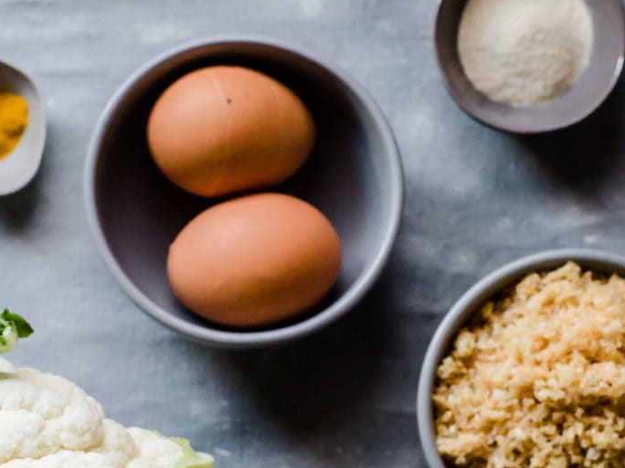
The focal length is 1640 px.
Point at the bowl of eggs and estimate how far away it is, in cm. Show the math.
Pixel: (244, 191)
Opposite edges: (95, 131), (388, 253)
Apparent size = √((388 - 95)² + (253 - 131)²) = 317 px
Actual size ≈ 10.5 cm
Distance from the camera = focal length · actual size / apparent size = 1640 · 10.5 / 317 = 54.3 cm
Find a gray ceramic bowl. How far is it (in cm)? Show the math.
Pixel: (323, 182)
Opposite edges: (84, 199), (399, 172)
Apparent size = √((399 - 84)² + (199 - 172)²) = 316 px
Actual size ≈ 10.7 cm
Distance from the camera = focal length · actual size / apparent size = 1640 · 10.7 / 316 = 55.5 cm
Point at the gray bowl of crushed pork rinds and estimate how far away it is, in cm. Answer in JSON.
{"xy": [578, 408], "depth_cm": 52.4}
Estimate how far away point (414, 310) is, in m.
0.578
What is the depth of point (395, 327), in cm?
57.7
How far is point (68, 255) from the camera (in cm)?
57.5
